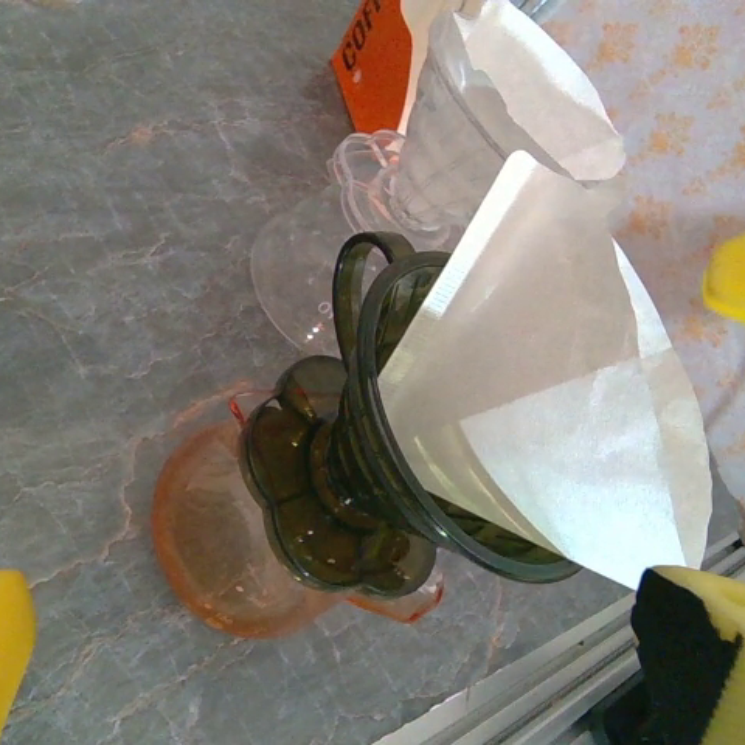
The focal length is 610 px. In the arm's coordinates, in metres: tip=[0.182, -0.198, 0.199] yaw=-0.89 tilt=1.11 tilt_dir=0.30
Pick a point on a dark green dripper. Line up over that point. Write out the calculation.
Dark green dripper: at (354, 467)
Going straight down, the gripper lands at: (39, 676)
Error right in the picture ≈ 0.051 m
Error up in the picture ≈ 0.052 m
Picture right, in the arm's axes = (cos(yaw), sin(yaw)) = (cos(-0.89), sin(-0.89)) = (0.629, -0.777)
Picture up, in the arm's axes = (-sin(yaw), cos(yaw)) = (0.777, 0.629)
Move = error right * picture right + error up * picture up = 0.051 * (0.629, -0.777) + 0.052 * (0.777, 0.629) = (0.072, -0.007) m
Target = tip + move = (0.182, -0.198) + (0.072, -0.007) = (0.254, -0.205) m
Distance to move = sqrt(0.072^2 + (-0.007)^2) = 0.072 m
Lined up already (within 0.02 m)? 0.072 >= 0.02, so no
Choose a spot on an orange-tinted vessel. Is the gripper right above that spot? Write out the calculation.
Orange-tinted vessel: at (199, 545)
Going straight down, the gripper lands at: (39, 676)
Error right in the picture ≈ 0.053 m
Error up in the picture ≈ 0.054 m
Picture right, in the arm's axes = (cos(yaw), sin(yaw)) = (cos(-0.89), sin(-0.89)) = (0.629, -0.777)
Picture up, in the arm's axes = (-sin(yaw), cos(yaw)) = (0.777, 0.629)
Move = error right * picture right + error up * picture up = 0.053 * (0.629, -0.777) + 0.054 * (0.777, 0.629) = (0.075, -0.007) m
Target = tip + move = (0.182, -0.198) + (0.075, -0.007) = (0.257, -0.205) m
Distance to move = sqrt(0.075^2 + (-0.007)^2) = 0.075 m
Lined up (within 0.02 m)? 0.075 >= 0.02, so no
